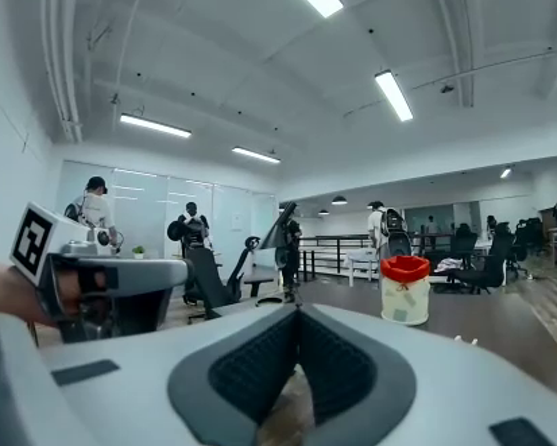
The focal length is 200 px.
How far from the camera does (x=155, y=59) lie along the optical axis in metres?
2.452

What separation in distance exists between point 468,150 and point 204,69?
4928mm

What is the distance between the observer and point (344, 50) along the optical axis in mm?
2279

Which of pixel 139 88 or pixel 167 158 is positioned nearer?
pixel 139 88

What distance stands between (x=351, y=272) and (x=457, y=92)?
12.718 feet

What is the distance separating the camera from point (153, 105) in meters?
3.420

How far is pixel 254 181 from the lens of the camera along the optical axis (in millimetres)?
5927

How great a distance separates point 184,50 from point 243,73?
1034mm

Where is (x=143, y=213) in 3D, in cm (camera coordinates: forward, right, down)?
(393.7, -283.5, -15.9)

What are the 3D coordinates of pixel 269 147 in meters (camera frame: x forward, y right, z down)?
(5.627, -0.299, -2.168)

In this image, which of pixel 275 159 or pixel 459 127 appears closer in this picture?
pixel 459 127

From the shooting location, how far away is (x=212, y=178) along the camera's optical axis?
5065 millimetres

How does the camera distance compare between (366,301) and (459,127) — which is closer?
(366,301)

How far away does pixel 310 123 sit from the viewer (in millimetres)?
4399

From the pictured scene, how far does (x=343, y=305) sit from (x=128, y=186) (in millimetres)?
4588

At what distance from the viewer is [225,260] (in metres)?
5.104

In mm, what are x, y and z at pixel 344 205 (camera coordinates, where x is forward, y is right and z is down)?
(5722, 1930, -505)

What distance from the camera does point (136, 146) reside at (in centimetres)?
384.8

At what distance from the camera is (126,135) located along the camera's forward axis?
12.048 ft

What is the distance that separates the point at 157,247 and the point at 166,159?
1.960m

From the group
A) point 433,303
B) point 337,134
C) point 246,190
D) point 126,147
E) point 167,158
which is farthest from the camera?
point 246,190

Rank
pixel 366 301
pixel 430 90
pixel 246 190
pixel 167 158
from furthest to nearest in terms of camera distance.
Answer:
1. pixel 246 190
2. pixel 167 158
3. pixel 430 90
4. pixel 366 301

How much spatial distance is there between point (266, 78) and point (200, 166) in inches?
106.64
